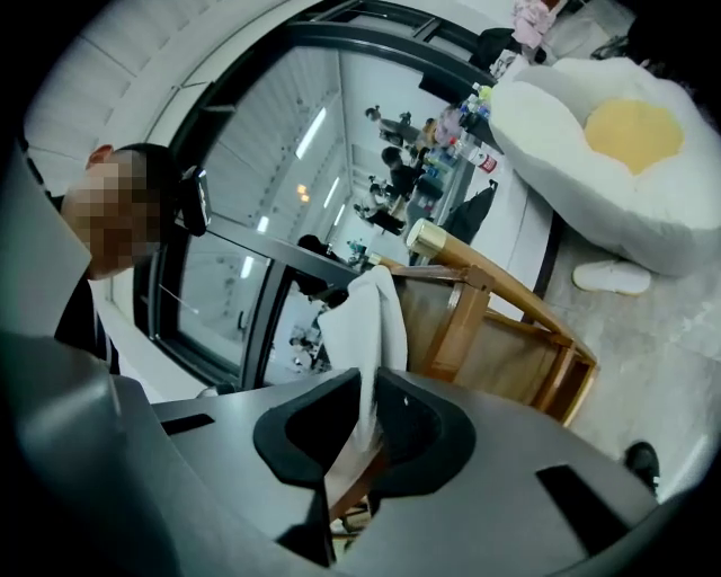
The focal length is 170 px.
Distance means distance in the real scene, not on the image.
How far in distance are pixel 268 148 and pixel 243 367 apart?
3.251 m

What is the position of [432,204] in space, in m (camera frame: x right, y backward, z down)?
(0.438, -1.054, -0.550)

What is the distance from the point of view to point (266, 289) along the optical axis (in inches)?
26.85

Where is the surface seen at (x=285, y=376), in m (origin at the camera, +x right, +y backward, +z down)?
(-0.613, -1.110, 0.685)

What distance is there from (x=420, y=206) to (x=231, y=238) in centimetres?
112.6

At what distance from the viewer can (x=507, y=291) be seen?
0.124 metres

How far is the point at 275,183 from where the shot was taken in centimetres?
276.9

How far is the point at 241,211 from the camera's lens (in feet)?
7.703

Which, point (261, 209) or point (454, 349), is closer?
point (454, 349)

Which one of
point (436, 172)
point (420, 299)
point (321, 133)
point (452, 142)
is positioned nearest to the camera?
point (420, 299)

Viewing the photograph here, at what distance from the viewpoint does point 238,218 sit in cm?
234.5

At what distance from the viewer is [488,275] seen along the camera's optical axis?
94 mm

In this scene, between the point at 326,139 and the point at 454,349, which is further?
the point at 326,139

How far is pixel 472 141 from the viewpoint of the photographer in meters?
0.713

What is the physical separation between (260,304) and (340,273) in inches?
15.62

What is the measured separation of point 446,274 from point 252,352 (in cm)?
92.8

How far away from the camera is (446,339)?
0.306ft

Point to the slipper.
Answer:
[612,278]
